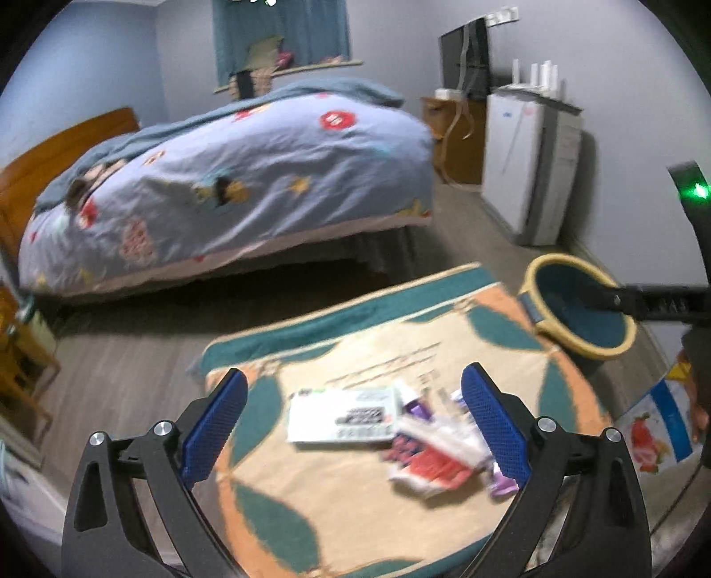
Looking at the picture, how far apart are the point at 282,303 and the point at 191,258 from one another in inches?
11.78

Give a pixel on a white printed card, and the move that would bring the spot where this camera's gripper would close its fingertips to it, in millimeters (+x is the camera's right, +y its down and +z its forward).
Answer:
[341, 415], offset (-16, 105, 162)

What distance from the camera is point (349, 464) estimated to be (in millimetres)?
264

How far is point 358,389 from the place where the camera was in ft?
1.04

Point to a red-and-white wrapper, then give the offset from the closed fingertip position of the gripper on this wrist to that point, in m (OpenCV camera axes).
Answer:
(435, 461), offset (0.077, 0.128, 0.092)

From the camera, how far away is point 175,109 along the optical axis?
6.969 ft

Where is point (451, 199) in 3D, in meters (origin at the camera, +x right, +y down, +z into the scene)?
(0.477, -0.470, 1.248)

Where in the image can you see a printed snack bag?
(657, 426)

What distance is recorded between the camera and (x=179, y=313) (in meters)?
0.79

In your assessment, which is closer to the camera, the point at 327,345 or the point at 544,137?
the point at 327,345

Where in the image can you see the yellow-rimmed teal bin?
(595, 351)

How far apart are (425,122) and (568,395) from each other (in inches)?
69.78

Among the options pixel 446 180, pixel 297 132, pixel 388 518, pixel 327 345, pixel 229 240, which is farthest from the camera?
pixel 446 180

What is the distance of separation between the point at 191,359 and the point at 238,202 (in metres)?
0.45

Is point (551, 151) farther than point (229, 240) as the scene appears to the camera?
Yes

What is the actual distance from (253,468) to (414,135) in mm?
623

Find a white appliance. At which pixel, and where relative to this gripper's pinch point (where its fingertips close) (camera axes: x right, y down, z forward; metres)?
(529,165), offset (0.593, -0.475, 0.593)

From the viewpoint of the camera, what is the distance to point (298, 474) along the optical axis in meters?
0.26

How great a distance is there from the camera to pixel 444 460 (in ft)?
0.71

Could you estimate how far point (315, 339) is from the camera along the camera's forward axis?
398mm

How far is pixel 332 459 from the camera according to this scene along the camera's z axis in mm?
269

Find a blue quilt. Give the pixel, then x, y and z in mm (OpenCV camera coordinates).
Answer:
(249, 177), at (-232, -254, 527)

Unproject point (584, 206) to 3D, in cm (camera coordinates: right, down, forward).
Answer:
(88.3, -34.0, 74.3)
